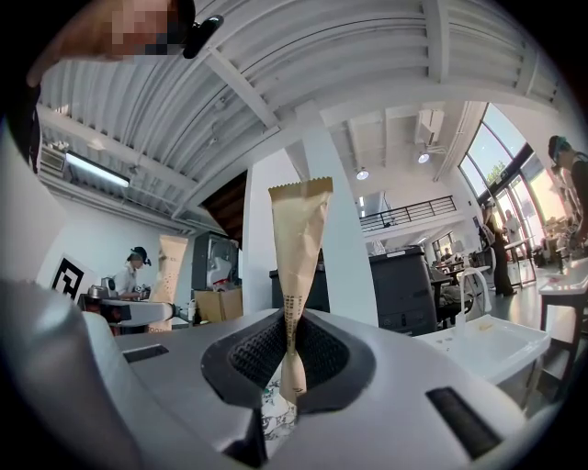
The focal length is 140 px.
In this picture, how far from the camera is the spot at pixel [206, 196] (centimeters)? 202.0 centimeters
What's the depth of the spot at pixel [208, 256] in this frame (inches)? 67.1 inches
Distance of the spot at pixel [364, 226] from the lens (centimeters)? 558.6 centimeters
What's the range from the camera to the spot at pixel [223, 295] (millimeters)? 1027 millimeters
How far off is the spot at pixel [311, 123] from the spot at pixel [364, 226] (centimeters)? 546.3 centimeters
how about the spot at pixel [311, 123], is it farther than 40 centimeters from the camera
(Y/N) Y
